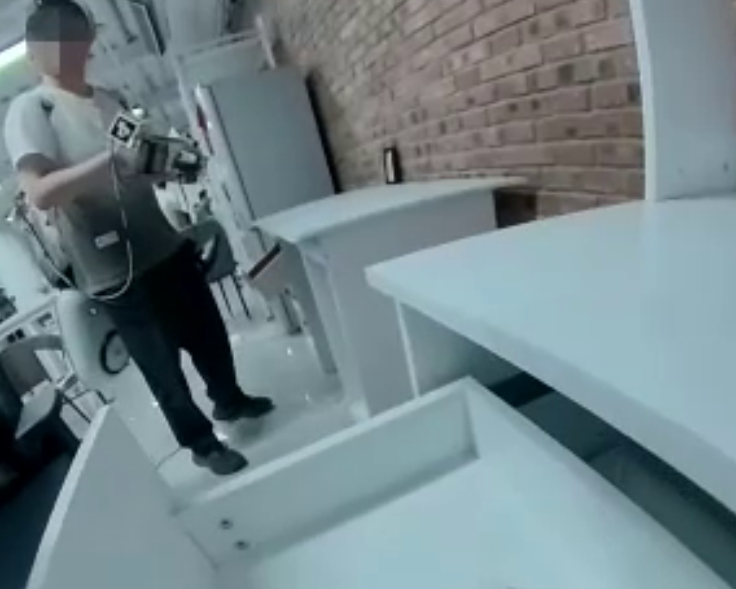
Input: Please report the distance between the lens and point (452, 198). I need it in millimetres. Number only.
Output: 972
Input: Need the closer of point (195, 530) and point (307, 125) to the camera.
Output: point (195, 530)
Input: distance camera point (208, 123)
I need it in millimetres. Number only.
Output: 2115
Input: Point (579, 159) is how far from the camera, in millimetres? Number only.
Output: 857
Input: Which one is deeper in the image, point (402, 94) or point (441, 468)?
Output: point (402, 94)
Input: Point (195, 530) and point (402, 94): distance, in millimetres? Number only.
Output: 1544
